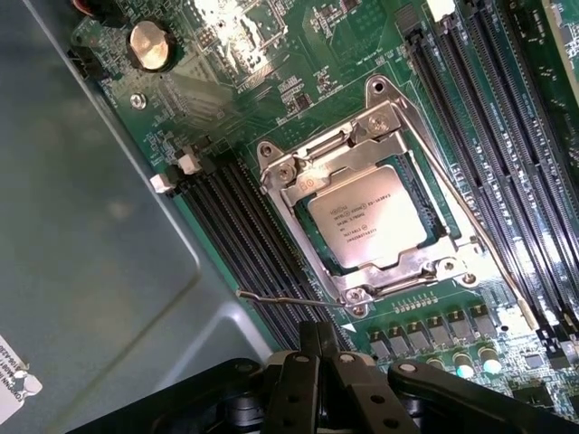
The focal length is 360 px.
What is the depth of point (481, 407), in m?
0.080
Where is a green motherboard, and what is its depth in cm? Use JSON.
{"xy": [227, 89], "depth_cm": 16.1}
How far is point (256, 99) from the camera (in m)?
0.159
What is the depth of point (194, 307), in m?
0.182
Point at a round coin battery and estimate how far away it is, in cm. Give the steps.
Location: (149, 45)
Opposite edges: (139, 23), (164, 67)
Size in the image = √((164 − 139)² + (67 − 23)²) = 51 px
Physical size ≈ 2.1 cm
Depth = focal length × physical size / size in the image = 360 × 2.1 / 51 = 14.8 cm
